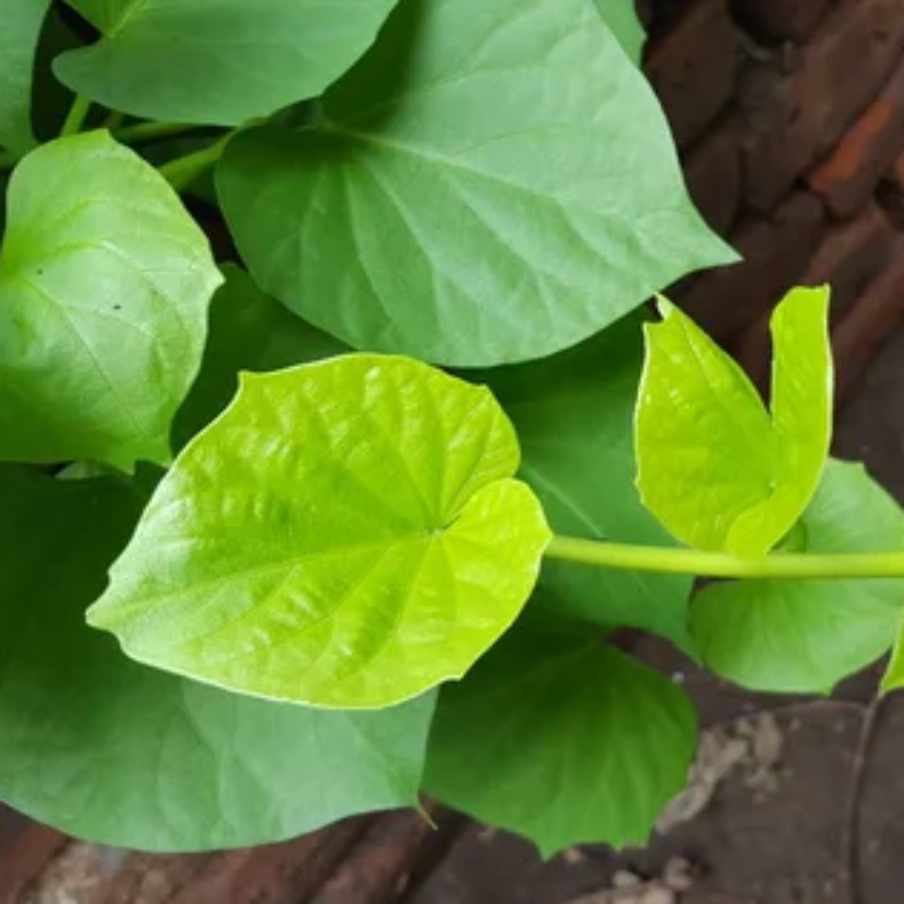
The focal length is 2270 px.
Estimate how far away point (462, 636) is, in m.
0.53
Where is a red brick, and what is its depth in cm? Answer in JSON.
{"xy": [888, 118], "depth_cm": 126.2}
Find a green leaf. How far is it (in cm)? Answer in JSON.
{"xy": [336, 539], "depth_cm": 54.3}
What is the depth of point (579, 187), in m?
0.65
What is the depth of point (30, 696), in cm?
63.4
